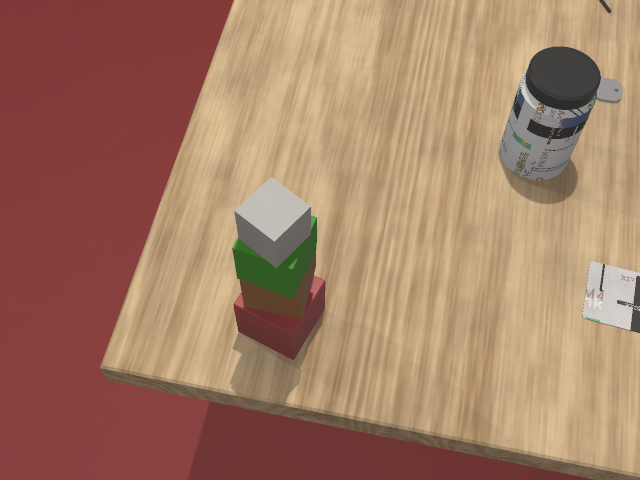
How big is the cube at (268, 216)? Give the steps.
Actual span ≈ 4.5 cm
Edges: (250, 197), (298, 246)
Span in pixels = √((298 - 250)² + (246 - 197)²) = 69 px
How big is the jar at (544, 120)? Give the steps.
Actual span ≈ 11.7 cm
Edges: (521, 176), (575, 49)
Span in pixels = √((575 - 521)² + (176 - 49)²) = 138 px
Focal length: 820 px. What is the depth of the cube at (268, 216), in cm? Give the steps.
Distance from the camera = focal length · actual span / span in pixels = 820 · 4.5 / 69 = 53.5 cm
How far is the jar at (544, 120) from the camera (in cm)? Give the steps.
Distance from the camera = focal length · actual span / span in pixels = 820 · 11.7 / 138 = 69.5 cm
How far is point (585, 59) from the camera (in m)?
0.65
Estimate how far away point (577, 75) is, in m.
0.64
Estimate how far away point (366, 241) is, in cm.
68.9
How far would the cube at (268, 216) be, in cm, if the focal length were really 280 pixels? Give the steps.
Distance from the camera = focal length · actual span / span in pixels = 280 · 4.5 / 69 = 18.3 cm
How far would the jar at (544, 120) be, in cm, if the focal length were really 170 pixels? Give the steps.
Distance from the camera = focal length · actual span / span in pixels = 170 · 11.7 / 138 = 14.4 cm
